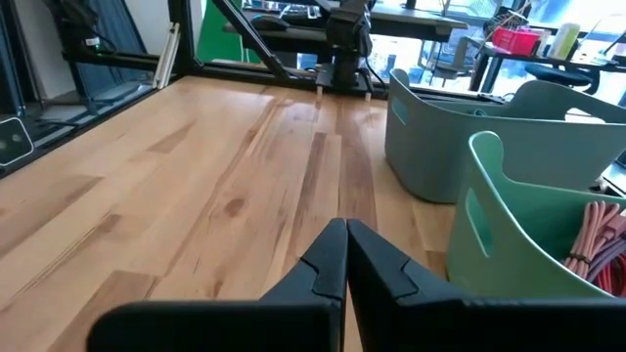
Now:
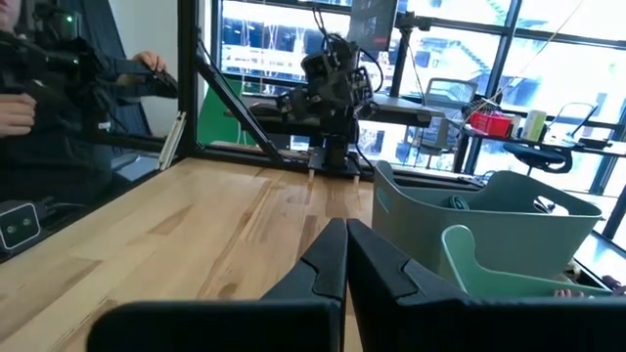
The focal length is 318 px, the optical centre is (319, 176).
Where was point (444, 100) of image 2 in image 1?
[464, 16]
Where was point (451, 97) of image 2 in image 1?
[471, 14]
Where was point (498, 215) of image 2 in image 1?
[530, 122]
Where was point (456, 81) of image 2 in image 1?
out of view
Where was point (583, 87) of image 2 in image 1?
out of view
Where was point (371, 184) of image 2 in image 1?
[384, 101]
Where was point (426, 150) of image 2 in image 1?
[441, 73]
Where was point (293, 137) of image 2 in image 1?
[300, 55]
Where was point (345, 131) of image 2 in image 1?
[356, 43]
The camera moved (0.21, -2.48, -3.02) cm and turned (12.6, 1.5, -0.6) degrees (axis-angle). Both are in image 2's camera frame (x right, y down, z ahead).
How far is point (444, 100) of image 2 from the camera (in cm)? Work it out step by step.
Same point in image 1: (464, 16)
Lens distortion: small
Without the rotation = (464, 16) rotated by (-12.6, -1.5, 0.6) degrees = (444, 99)
Shift in y = 99 - 100 = -1 px, too small to triangulate
Depth by eye ≈ 300.8 cm
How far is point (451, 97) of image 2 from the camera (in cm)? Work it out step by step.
Same point in image 1: (471, 14)
Lens distortion: small
Without the rotation = (471, 14) rotated by (-12.6, -1.5, 0.6) degrees = (451, 97)
Shift in x = 451 - 451 = 0 px, too small to triangulate
Depth by eye ≈ 298.8 cm
